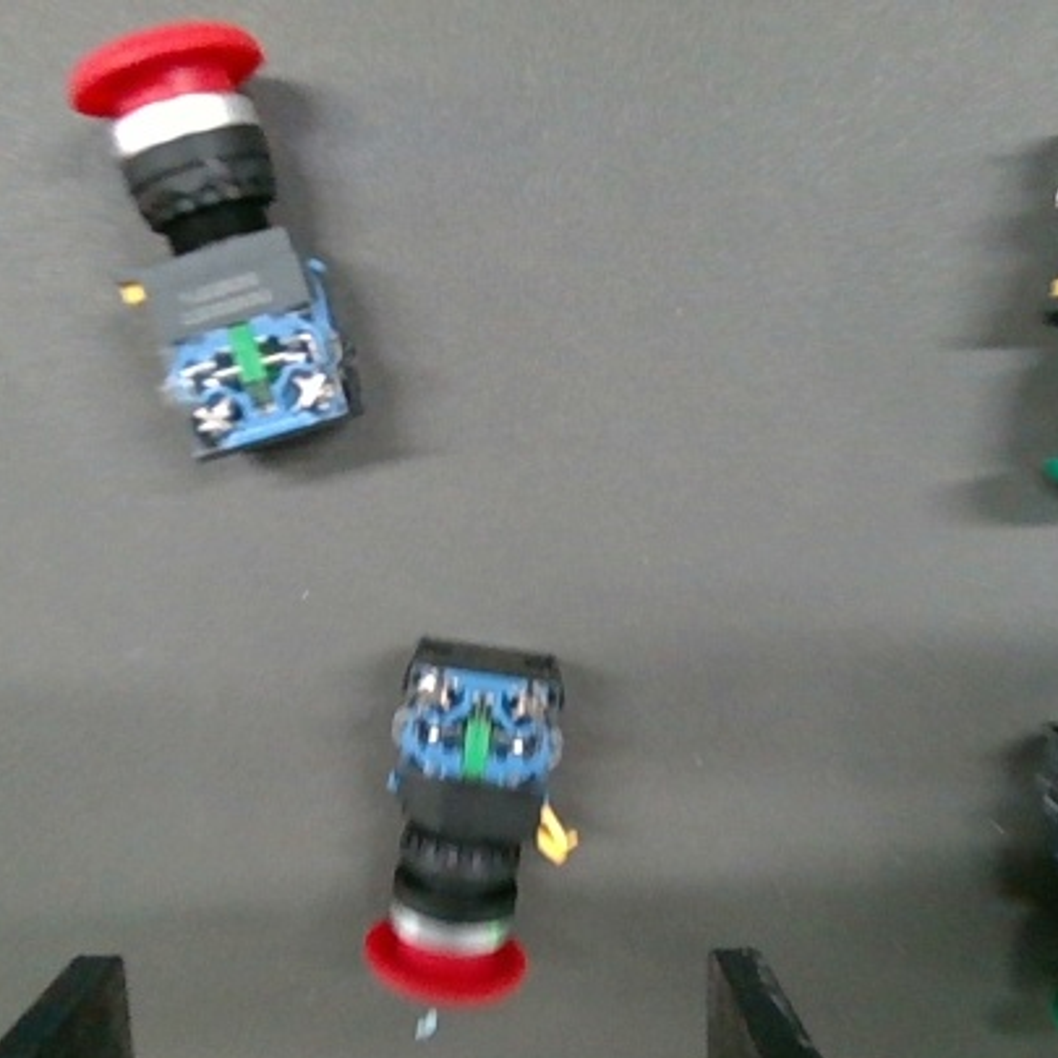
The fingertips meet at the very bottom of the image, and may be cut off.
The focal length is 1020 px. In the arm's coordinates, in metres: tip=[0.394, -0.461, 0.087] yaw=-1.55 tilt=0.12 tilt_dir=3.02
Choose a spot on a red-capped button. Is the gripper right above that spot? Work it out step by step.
Red-capped button: pixel (466, 834)
Going straight down, the gripper lands at: (443, 868)
Offset right in the picture ≈ 0.005 m
Offset up in the picture ≈ 0.008 m
Picture right, in the arm's axes = (cos(yaw), sin(yaw)) = (cos(-1.55), sin(-1.55)) = (0.021, -1.000)
Picture up, in the arm's axes = (-sin(yaw), cos(yaw)) = (1.000, 0.021)
Move = offset right × picture right + offset up × picture up = 0.005 × (0.021, -1.000) + 0.008 × (1.000, 0.021) = (0.008, -0.005) m
Goal = tip + move = (0.394, -0.461) + (0.008, -0.005) = (0.402, -0.466) m
Length of the move = √(0.008² + (-0.005)²) = 0.009 m
Lined up (within 0.02 m)? 0.009 < 0.02, so yes
